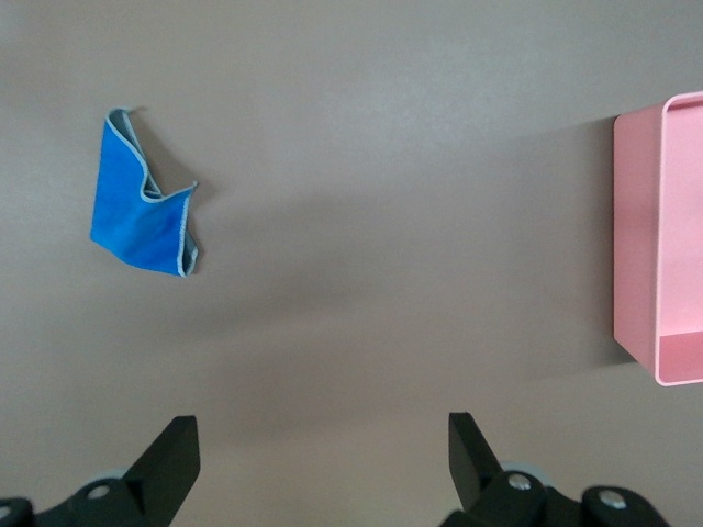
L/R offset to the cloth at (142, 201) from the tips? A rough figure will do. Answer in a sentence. The left/right gap between the gripper fingers and the cloth at (142, 201) measures 24 cm to the left.
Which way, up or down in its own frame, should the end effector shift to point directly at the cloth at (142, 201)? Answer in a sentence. For pointing at the cloth at (142, 201), the required vertical shift in the gripper's own frame is up.
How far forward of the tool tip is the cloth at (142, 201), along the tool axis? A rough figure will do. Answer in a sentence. The fingertips would draw level with the cloth at (142, 201) after a forward move of 36 cm.
